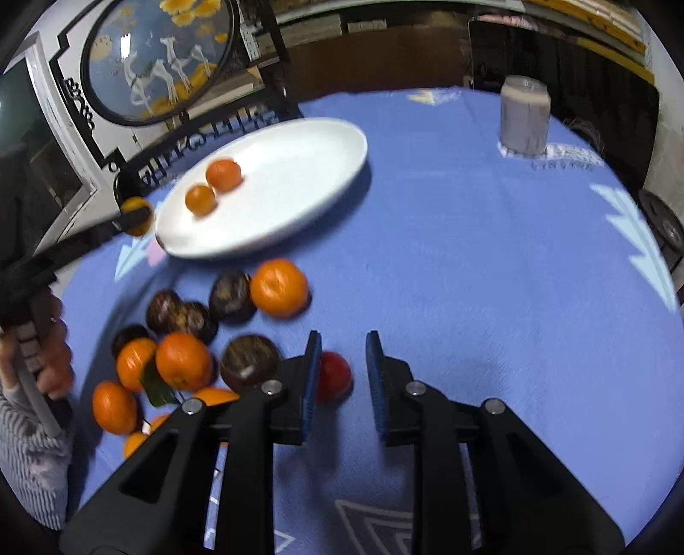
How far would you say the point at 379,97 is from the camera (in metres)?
0.428

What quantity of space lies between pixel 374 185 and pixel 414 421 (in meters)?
0.222

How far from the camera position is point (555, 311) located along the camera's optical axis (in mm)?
129

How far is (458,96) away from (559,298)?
1.372ft

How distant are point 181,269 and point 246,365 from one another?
159mm

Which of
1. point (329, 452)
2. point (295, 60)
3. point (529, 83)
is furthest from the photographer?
point (295, 60)

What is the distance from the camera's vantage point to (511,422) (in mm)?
53

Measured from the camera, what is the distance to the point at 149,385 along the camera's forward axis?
0.128m

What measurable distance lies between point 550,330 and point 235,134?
0.506 meters

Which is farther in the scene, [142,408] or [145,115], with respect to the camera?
[145,115]

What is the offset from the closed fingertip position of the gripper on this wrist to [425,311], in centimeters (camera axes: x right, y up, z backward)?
(5.1, 1.1, -2.8)

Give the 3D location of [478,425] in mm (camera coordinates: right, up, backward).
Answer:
(41, -46, -61)

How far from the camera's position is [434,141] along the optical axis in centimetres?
28.4

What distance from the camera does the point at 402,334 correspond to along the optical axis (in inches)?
5.94

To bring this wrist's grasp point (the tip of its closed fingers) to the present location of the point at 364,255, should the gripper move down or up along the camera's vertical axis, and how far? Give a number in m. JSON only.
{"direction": "up", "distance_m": 0.048}

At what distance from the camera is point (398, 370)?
89 millimetres

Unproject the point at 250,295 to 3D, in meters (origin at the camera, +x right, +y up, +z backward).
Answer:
(-0.063, -0.017, -0.172)

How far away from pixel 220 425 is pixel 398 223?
18.8 cm

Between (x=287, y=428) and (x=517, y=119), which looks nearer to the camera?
(x=287, y=428)

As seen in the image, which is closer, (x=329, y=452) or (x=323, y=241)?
(x=329, y=452)

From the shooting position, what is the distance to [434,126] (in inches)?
12.20

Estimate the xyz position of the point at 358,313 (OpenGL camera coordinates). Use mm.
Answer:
(10, -27, -167)

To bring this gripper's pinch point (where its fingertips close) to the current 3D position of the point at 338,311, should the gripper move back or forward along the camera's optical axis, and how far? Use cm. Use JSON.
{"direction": "forward", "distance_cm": 4.2}

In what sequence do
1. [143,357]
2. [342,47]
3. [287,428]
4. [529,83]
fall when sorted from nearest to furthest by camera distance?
[287,428]
[143,357]
[529,83]
[342,47]

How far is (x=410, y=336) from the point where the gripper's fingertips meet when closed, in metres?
0.044

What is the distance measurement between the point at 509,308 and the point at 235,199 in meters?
0.289

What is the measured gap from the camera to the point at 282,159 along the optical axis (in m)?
0.315
